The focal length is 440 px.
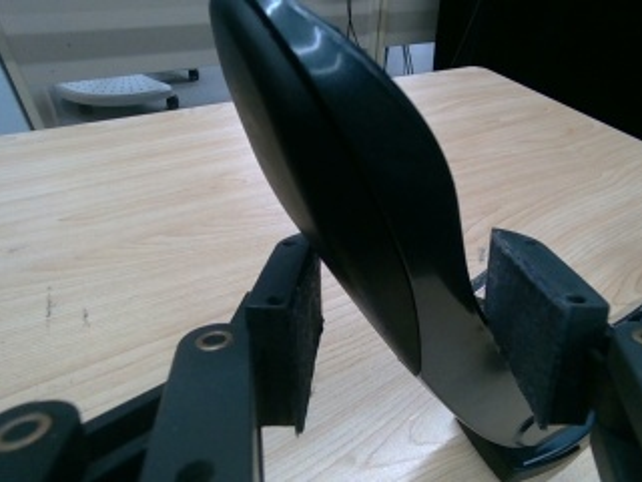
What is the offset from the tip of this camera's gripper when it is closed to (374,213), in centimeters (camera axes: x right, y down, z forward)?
(-1.1, -1.2, -4.3)

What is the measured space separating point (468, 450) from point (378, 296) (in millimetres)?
194

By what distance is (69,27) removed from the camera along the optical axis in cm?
125.3

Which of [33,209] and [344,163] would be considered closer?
[344,163]

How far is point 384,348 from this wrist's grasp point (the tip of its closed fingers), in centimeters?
18.1

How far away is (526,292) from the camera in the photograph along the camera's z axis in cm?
8.1

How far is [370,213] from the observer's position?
0.227 feet

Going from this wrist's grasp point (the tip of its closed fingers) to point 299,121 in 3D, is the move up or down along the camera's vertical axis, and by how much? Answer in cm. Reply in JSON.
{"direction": "up", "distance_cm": 2.5}

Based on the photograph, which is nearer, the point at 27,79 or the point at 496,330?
the point at 496,330

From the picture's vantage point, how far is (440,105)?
58.9 cm

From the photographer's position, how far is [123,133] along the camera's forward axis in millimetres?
497

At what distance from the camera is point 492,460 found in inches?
8.56

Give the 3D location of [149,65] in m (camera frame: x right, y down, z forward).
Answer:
(-0.536, -0.553, 1.417)

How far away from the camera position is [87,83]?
1866 millimetres

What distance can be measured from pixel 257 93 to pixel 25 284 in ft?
1.067

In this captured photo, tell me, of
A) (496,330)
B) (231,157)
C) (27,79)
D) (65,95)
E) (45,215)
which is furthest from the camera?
(65,95)

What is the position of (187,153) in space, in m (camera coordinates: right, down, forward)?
(-0.137, -0.091, 0.465)

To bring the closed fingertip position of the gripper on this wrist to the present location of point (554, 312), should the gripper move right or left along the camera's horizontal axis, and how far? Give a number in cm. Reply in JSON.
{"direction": "right", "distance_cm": 2.0}

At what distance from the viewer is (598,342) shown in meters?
0.068

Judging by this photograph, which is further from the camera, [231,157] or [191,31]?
[191,31]

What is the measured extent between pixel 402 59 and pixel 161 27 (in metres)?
0.949

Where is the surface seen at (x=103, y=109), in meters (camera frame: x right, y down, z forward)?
(-0.897, -0.546, 1.886)

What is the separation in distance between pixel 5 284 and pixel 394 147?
1.134 feet

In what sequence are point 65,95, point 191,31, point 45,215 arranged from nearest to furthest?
point 45,215, point 191,31, point 65,95

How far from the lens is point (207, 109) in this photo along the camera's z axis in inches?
21.58

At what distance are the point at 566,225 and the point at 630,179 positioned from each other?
0.459 ft

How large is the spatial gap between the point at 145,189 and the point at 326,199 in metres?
0.382
